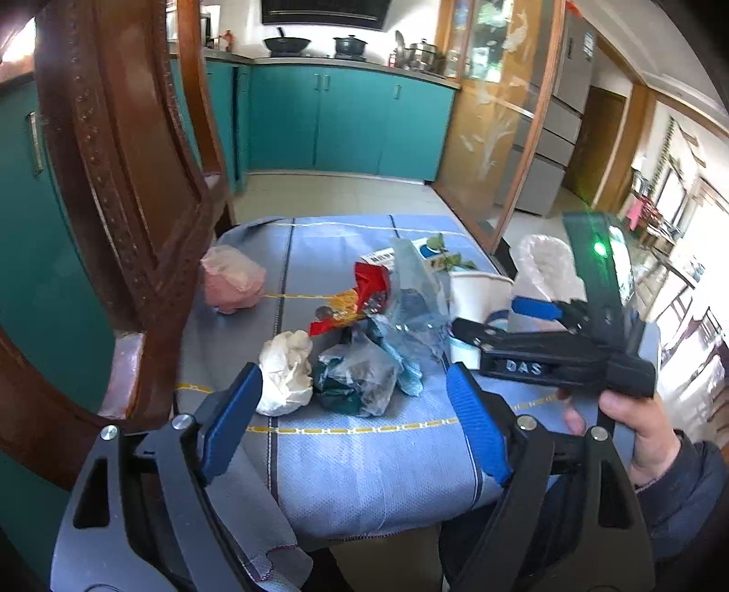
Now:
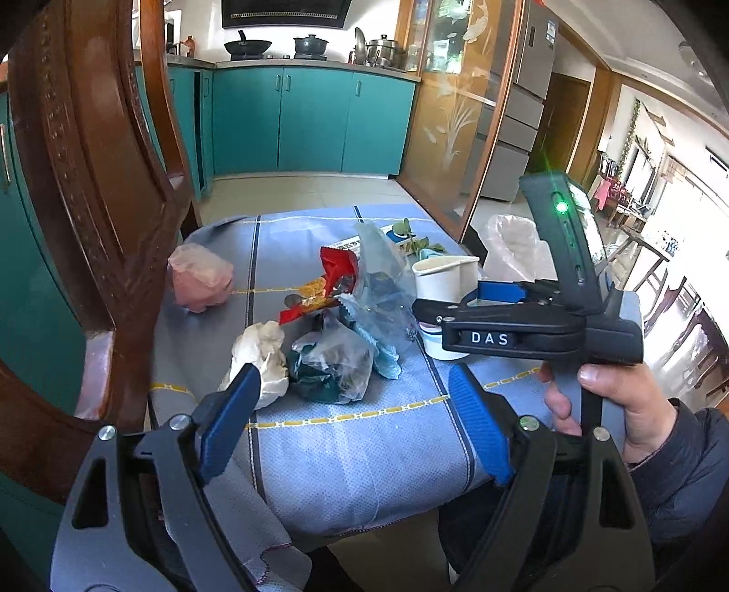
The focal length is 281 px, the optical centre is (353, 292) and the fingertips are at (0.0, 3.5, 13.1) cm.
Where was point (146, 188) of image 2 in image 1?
[180, 183]
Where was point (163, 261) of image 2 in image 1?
[195, 262]
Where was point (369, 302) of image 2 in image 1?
[400, 321]
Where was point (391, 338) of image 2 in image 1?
[417, 356]
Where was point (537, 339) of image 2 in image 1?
[566, 371]
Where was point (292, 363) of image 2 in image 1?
[317, 374]
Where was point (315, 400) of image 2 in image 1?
[336, 410]
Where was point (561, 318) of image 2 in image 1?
[588, 352]
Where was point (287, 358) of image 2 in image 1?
[313, 368]
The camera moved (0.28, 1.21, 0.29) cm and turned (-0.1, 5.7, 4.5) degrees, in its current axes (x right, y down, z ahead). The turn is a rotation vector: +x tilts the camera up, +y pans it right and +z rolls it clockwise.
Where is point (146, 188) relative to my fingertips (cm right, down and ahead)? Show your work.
Match in image 1: (180, 183)
Lens distortion: too large to triangulate
Depth by eye ≈ 19.8 cm
Right of the camera ≈ -19.6 cm
Down from the camera ≈ -9.9 cm
From the fingertips = (right, down, depth) - fingertips = (-19.6, -9.9, 19.8) - (0.0, 3.5, 13.1) = (-19.6, -13.4, 6.7) cm
Would closing now pinch that exact spot? no
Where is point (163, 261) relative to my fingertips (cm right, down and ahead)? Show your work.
Match in image 1: (195, 262)
Lens distortion: too large to triangulate
Depth by eye ≈ 21.1 cm
Right of the camera ≈ -17.3 cm
Down from the camera ≈ -2.9 cm
From the fingertips = (right, down, depth) - fingertips = (-17.3, -2.9, 21.1) - (0.0, 3.5, 13.1) = (-17.3, -6.4, 8.0) cm
Would closing now pinch that exact spot? no
